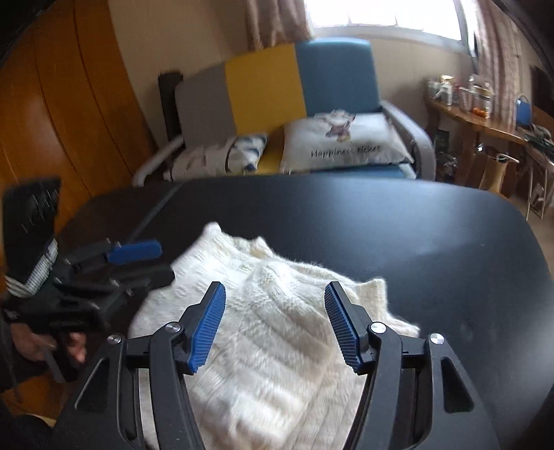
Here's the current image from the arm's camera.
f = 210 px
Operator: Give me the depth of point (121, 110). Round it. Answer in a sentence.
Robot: Looking through the camera, point (121, 110) is about 44 inches away.
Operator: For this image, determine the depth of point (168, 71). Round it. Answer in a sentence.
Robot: The distance from the camera to point (168, 71) is 42 inches.
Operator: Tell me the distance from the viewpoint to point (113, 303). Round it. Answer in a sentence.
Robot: From where the picture was taken, point (113, 303) is about 4 inches away.
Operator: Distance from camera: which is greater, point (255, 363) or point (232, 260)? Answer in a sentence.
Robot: Between point (255, 363) and point (232, 260), the one lying at greater depth is point (232, 260).
